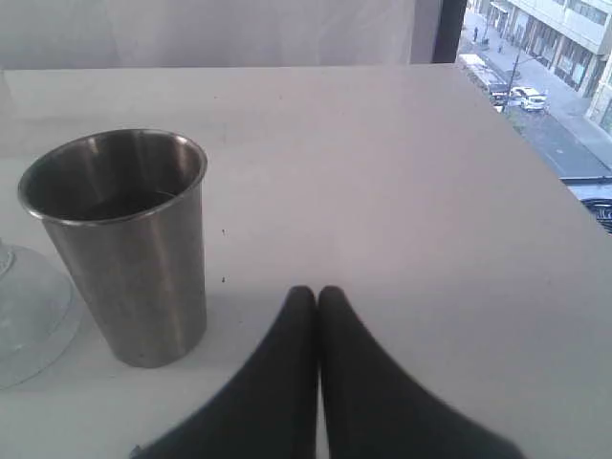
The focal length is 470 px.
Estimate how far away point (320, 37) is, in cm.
78.1
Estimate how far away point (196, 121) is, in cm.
57.5
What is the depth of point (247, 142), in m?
0.54
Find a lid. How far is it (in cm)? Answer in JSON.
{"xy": [24, 306], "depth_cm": 29.5}
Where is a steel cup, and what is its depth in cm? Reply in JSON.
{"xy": [125, 240], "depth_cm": 22.2}
